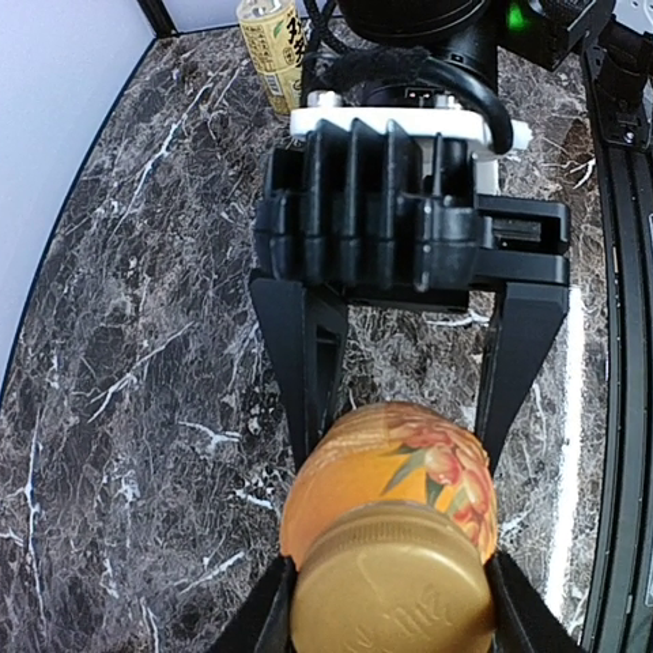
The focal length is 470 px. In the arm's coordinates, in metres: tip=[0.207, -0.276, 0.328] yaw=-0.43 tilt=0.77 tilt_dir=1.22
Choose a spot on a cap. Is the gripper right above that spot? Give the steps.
Cap: at (391, 587)
Where the gripper would land: (392, 575)
Gap right in the picture: about 0.001 m
Gap up in the picture: about 0.002 m
Picture right, in the arm's axes = (cos(yaw), sin(yaw)) = (cos(-0.43), sin(-0.43)) = (0.909, -0.417)
Picture up, in the arm's axes = (-sin(yaw), cos(yaw)) = (0.417, 0.909)
Move = gap right * picture right + gap up * picture up = 0.001 * (0.909, -0.417) + 0.002 * (0.417, 0.909) = (0.002, 0.001) m
Target = tip + move = (0.207, -0.276) + (0.002, 0.001) = (0.209, -0.275) m
Distance to move = sqrt(0.002^2 + 0.001^2) = 0.002 m
Lined up (within 0.02 m)? 0.002 < 0.02, so yes
